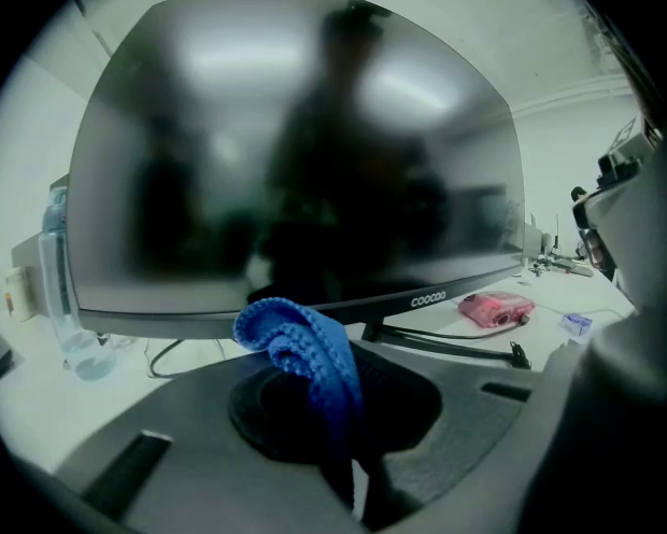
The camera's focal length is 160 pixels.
Q: If I'm looking through this camera, how far away is point (297, 165) in inches? Just the number.
A: 4.0
Q: Is point (242, 182) less than 2 inches from the camera? Return a boolean.
A: False
Q: Quick one: depth of point (272, 150) in inches? Just the number.
A: 3.7
